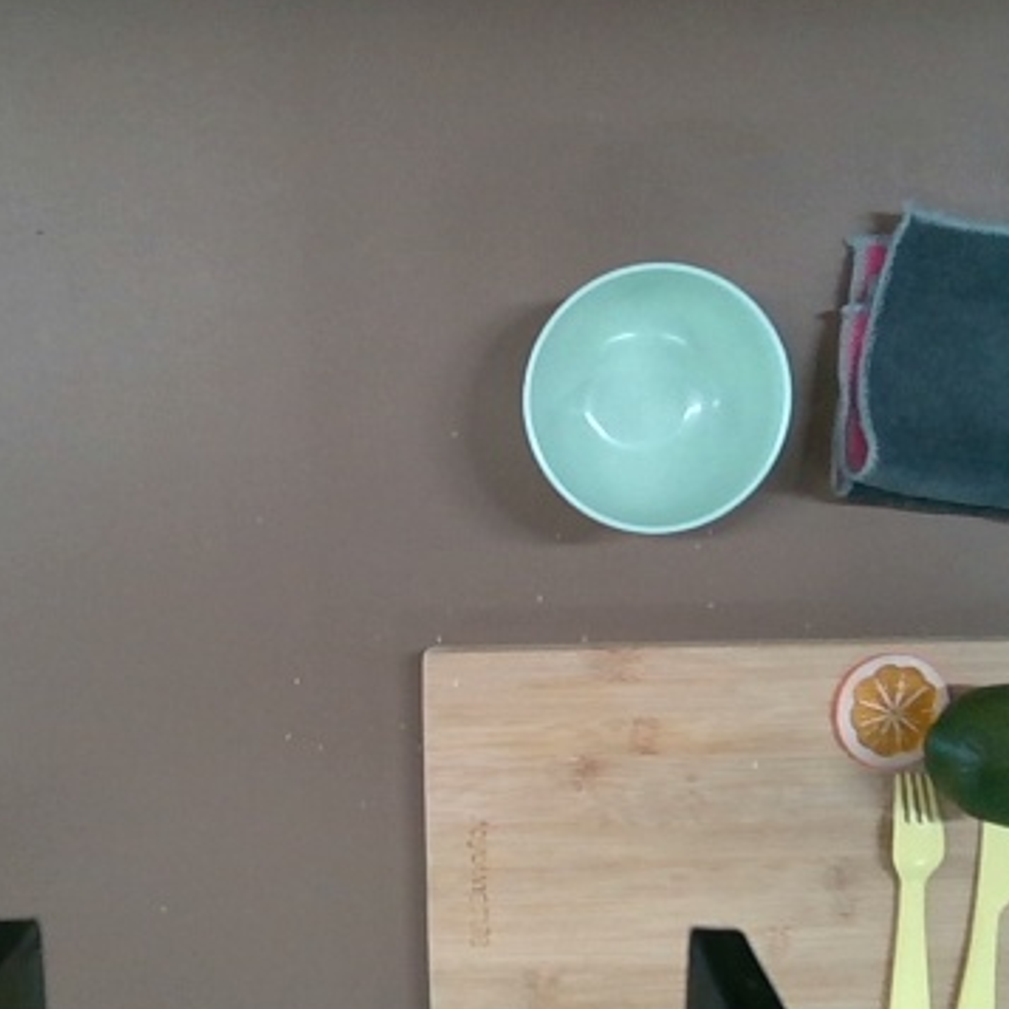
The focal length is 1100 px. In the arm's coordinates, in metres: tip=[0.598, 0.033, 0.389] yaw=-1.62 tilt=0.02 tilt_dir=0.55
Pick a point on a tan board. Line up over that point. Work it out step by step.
Tan board: pixel (626, 792)
Going straight down, the gripper lands at: (428, 598)
Gap right in the picture ≈ 0.098 m
Gap up in the picture ≈ -0.098 m
Picture right, in the arm's axes = (cos(yaw), sin(yaw)) = (cos(-1.62), sin(-1.62)) = (-0.049, -0.999)
Picture up, in the arm's axes = (-sin(yaw), cos(yaw)) = (0.999, -0.049)
Move = gap right × picture right + gap up × picture up = 0.098 × (-0.049, -0.999) + (-0.098) × (0.999, -0.049) = (-0.103, -0.093) m
New position = tip + move = (0.598, 0.033) + (-0.103, -0.093) = (0.495, -0.060) m
Length of the move = √((-0.103)² + (-0.093)²) = 0.139 m
Lined up to begin with (within 0.02 m)? 0.139 ≥ 0.02, so no
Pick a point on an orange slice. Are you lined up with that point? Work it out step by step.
Orange slice: pixel (897, 693)
Going straight down, the gripper lands at: (428, 598)
Gap right in the picture ≈ 0.231 m
Gap up in the picture ≈ -0.048 m
Picture right, in the arm's axes = (cos(yaw), sin(yaw)) = (cos(-1.62), sin(-1.62)) = (-0.049, -0.999)
Picture up, in the arm's axes = (-sin(yaw), cos(yaw)) = (0.999, -0.049)
Move = gap right × picture right + gap up × picture up = 0.231 × (-0.049, -0.999) + (-0.048) × (0.999, -0.049) = (-0.059, -0.228) m
New position = tip + move = (0.598, 0.033) + (-0.059, -0.228) = (0.539, -0.195) m
Length of the move = √((-0.059)² + (-0.228)²) = 0.236 m
Lined up (within 0.02 m)? 0.236 ≥ 0.02, so no
